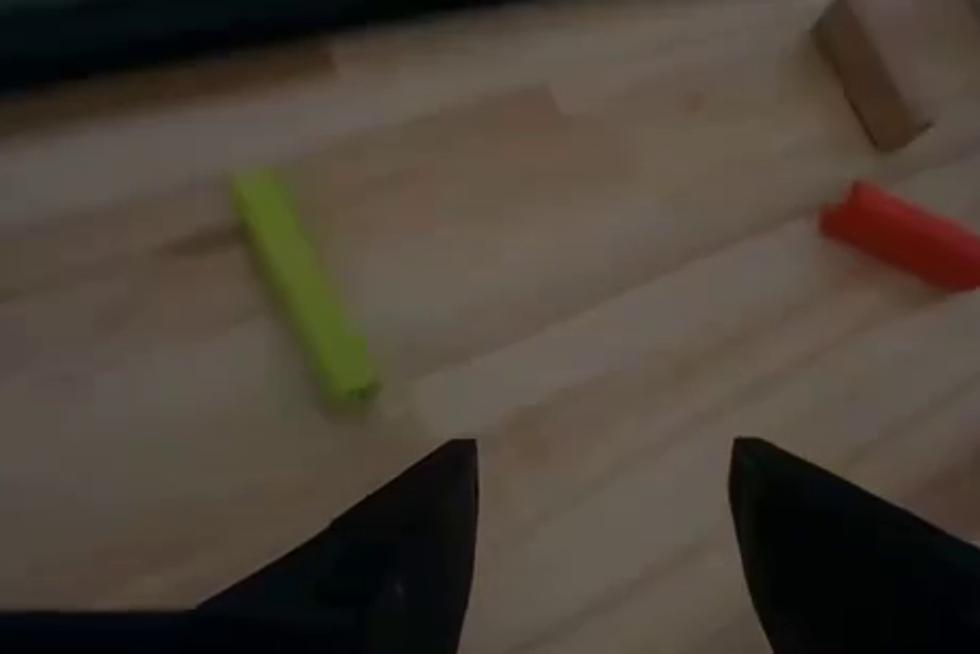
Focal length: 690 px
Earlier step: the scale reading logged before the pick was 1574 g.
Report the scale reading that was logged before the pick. 1574 g
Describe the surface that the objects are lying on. They are lying on a pale surface with a visible wood grain.
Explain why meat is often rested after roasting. Resting lets the juices redistribute, so the meat loses less liquid when it is carved.
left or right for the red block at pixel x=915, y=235 Right.
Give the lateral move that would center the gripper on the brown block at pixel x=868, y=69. Right 14.0 cm.
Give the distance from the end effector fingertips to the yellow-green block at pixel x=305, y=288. Approx. 12.4 cm.
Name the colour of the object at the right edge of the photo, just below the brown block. It is red.
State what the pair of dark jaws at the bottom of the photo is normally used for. They are normally used for gripping and picking up objects.
